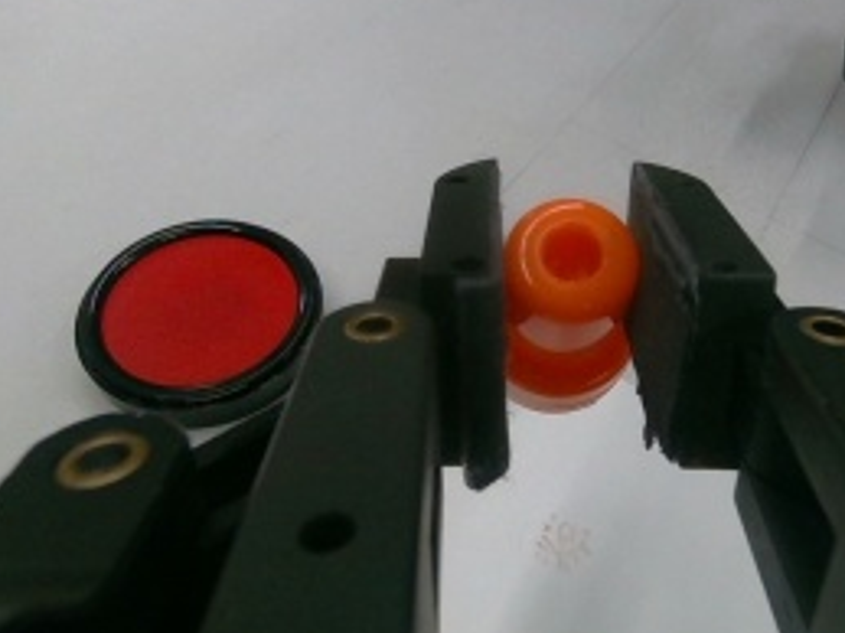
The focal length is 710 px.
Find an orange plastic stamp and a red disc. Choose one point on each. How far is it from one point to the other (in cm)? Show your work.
Orange plastic stamp: at (569, 246), depth ≈ 10.4 cm
Red disc: at (200, 314), depth ≈ 20.5 cm
Gap across the image ≈ 10.0 cm
Depth gap = 20.5 - 10.4 = 10.1 cm
Straight-line distance = √(gap across the image² + depth gap²) = √(10.0² + 10.1²) = 14.2 cm
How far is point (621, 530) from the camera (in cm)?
19.2
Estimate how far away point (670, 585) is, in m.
0.184
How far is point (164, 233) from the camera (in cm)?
21.9
